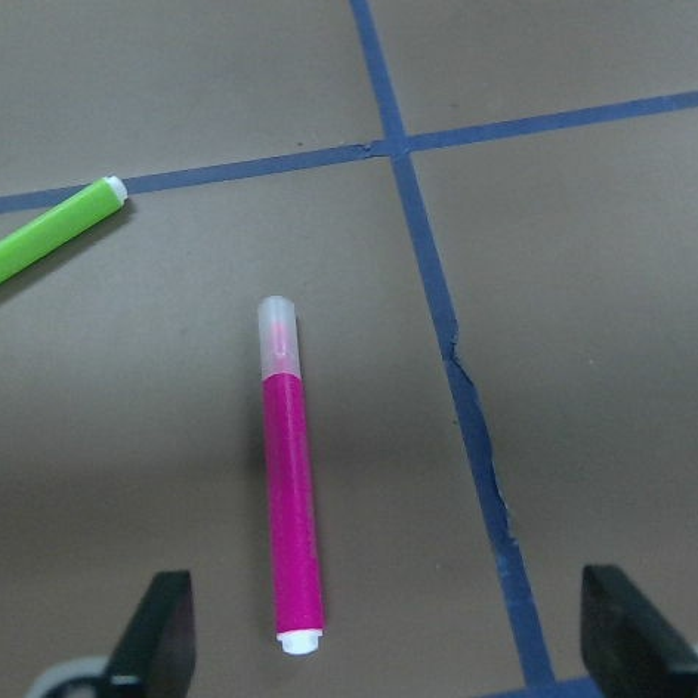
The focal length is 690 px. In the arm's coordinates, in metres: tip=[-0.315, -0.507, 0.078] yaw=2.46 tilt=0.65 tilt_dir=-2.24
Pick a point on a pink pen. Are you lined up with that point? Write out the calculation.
Pink pen: pixel (297, 595)
Where the gripper would land, going straight down: (374, 640)
Gap right in the image ≈ -0.025 m
Gap up in the image ≈ 0.012 m
Image right, in the arm's axes = (cos(yaw), sin(yaw)) = (cos(2.46), sin(2.46)) = (-0.777, 0.630)
Image up, in the arm's axes = (-sin(yaw), cos(yaw)) = (-0.630, -0.777)
Move = gap right × image right + gap up × image up = -0.025 × (-0.777, 0.630) + 0.012 × (-0.630, -0.777) = (0.012, -0.025) m
Target = tip + move = (-0.315, -0.507) + (0.012, -0.025) = (-0.303, -0.532) m
Distance to move = √(0.012² + (-0.025)²) = 0.028 m
Lined up (within 0.02 m)? 0.028 ≥ 0.02, so no
